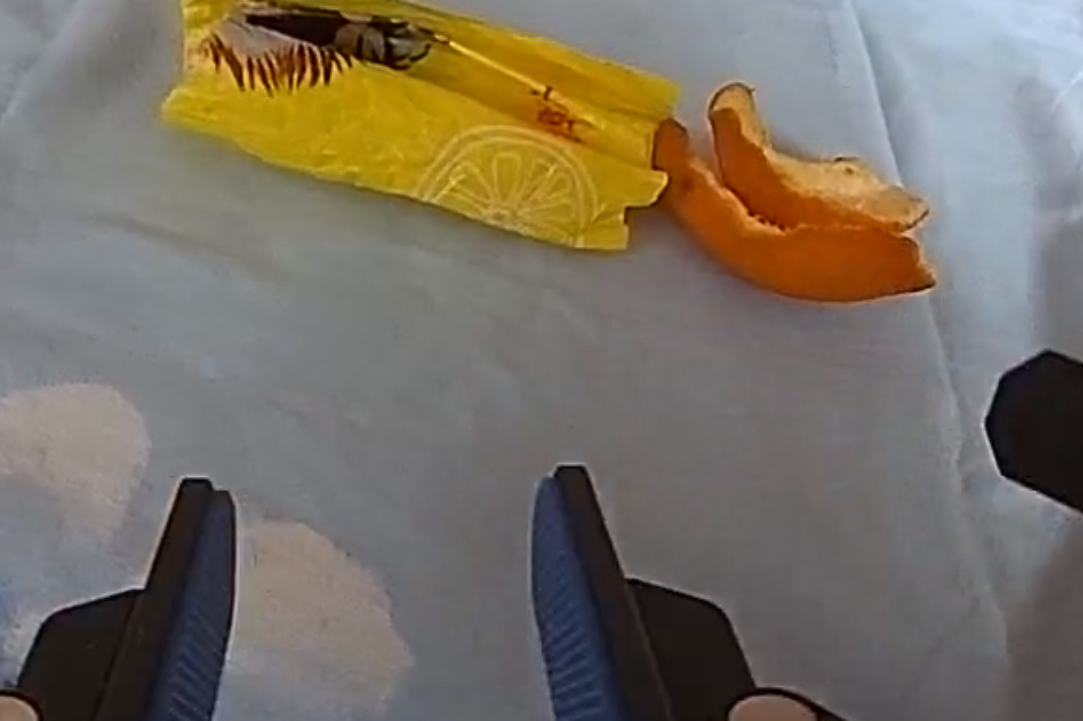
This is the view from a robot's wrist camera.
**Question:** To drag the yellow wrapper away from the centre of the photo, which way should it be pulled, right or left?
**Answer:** Left

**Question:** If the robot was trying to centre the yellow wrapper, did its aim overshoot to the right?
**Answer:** Yes

